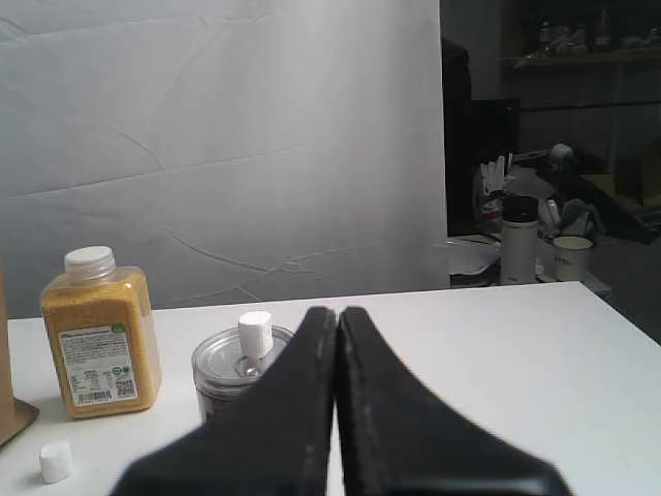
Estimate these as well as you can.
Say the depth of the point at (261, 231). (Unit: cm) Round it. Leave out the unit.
92

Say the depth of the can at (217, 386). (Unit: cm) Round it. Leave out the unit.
32

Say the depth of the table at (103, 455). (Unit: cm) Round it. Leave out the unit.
44

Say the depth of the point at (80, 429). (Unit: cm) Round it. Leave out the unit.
47

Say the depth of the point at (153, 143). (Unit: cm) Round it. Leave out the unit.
87

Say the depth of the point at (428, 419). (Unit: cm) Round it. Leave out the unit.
7

